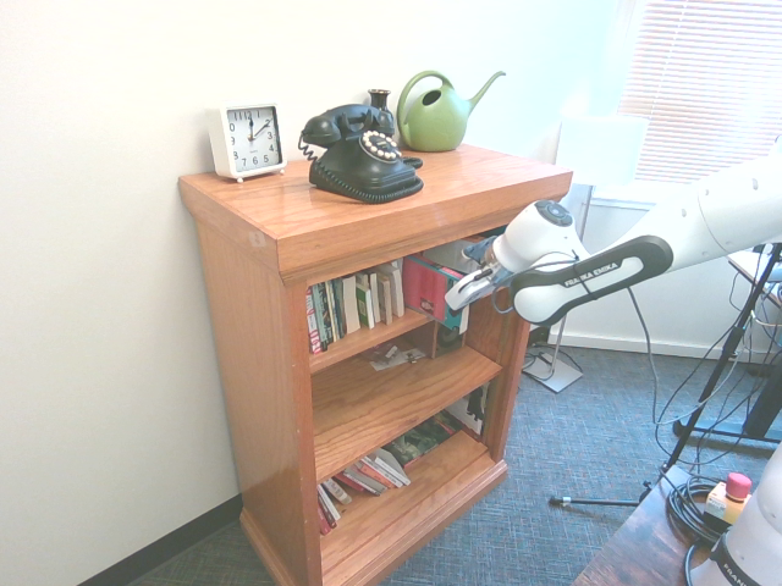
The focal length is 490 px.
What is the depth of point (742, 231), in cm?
61.2
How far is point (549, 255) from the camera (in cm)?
83.5
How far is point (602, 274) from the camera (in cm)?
70.5
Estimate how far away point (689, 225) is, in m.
0.644
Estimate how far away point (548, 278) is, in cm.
75.7
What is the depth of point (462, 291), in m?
0.909
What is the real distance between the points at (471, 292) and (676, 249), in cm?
34.6
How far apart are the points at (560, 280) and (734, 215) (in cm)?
23.0
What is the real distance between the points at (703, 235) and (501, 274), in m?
0.335
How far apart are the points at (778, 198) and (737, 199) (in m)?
0.040
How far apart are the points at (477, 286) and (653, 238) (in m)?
0.320
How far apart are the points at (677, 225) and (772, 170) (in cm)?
11.4
